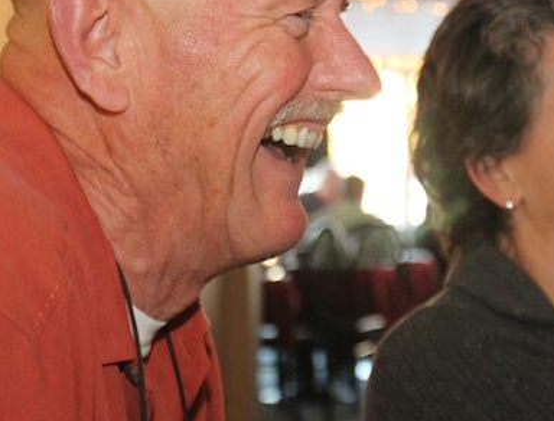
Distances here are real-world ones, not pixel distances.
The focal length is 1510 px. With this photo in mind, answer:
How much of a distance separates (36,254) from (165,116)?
0.75 feet

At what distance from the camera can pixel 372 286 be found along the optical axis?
9.87m

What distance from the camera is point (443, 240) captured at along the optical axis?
2.27 meters

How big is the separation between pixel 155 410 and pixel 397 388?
2.09ft

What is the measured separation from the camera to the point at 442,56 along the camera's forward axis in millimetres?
2209

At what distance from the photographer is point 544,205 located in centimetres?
211

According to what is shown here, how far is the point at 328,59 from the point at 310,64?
26 mm

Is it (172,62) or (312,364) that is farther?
(312,364)

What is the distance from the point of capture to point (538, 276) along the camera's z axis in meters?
2.12

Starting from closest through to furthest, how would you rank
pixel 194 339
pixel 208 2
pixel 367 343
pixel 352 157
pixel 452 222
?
pixel 208 2
pixel 194 339
pixel 452 222
pixel 367 343
pixel 352 157

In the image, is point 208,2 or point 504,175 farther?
point 504,175

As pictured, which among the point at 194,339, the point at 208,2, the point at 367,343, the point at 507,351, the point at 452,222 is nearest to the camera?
the point at 208,2

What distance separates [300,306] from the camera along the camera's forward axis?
978 cm

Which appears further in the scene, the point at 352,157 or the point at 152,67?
the point at 352,157

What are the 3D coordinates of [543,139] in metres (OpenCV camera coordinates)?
(0.37, -0.10, 2.10)

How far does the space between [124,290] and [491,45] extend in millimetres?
1037

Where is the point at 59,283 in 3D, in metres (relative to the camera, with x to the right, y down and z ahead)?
(-0.15, 0.05, 1.05)

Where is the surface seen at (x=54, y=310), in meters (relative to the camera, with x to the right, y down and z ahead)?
(-0.15, 0.07, 1.03)

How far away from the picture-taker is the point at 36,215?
1071mm

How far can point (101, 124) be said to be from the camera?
1.23 metres

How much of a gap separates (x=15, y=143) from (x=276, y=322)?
8.55 meters

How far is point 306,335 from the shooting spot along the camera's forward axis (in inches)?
381

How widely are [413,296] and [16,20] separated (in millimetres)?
9073
